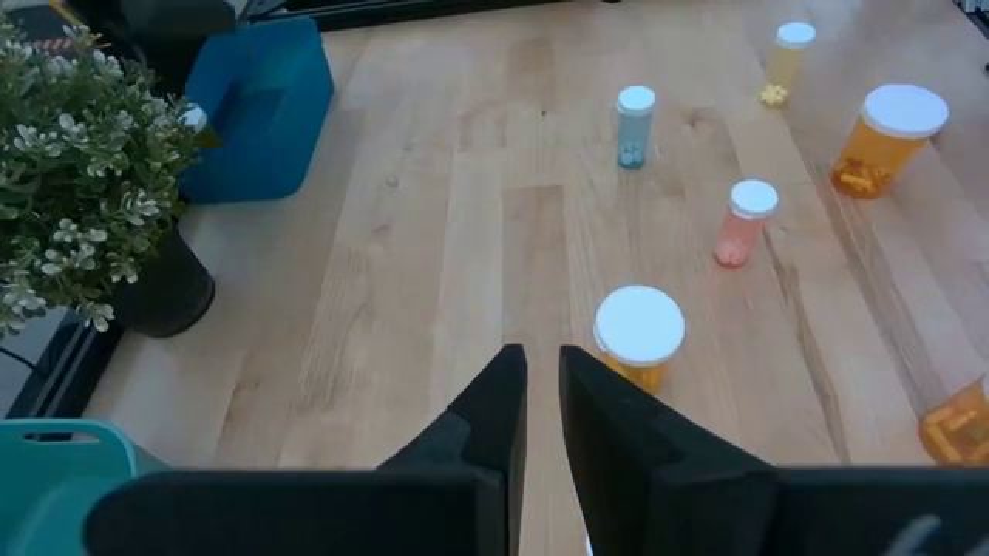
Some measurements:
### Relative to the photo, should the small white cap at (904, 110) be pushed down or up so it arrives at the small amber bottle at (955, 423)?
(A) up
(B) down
(B) down

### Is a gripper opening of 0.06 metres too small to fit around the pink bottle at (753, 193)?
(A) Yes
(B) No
(B) No

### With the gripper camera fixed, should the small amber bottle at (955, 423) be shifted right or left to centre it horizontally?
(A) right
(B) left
(B) left

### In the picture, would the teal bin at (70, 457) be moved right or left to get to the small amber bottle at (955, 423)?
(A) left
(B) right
(B) right

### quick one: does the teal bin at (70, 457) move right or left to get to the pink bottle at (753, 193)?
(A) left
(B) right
(B) right

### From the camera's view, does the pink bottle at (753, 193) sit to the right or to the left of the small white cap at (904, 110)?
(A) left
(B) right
(A) left

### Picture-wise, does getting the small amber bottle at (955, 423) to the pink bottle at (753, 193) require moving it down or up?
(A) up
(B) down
(A) up

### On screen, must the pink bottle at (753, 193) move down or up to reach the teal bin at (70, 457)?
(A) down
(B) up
(A) down

